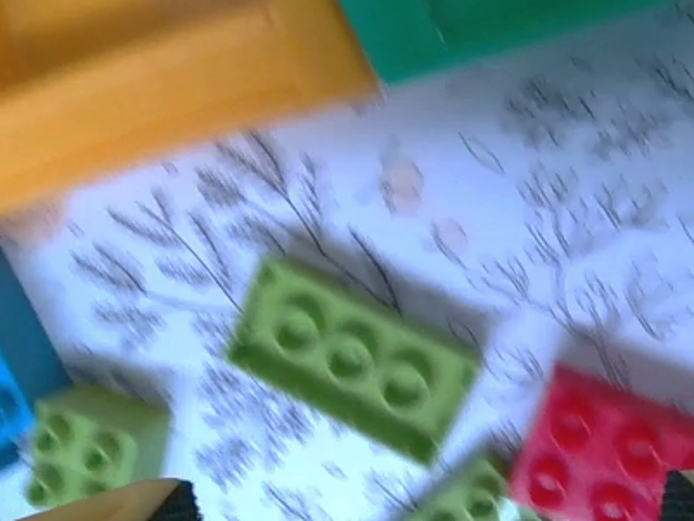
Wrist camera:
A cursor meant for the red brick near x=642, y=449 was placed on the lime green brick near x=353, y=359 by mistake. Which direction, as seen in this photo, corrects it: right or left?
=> right
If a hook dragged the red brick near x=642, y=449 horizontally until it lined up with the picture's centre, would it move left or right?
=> left
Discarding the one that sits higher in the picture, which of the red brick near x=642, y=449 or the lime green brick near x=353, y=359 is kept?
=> the red brick
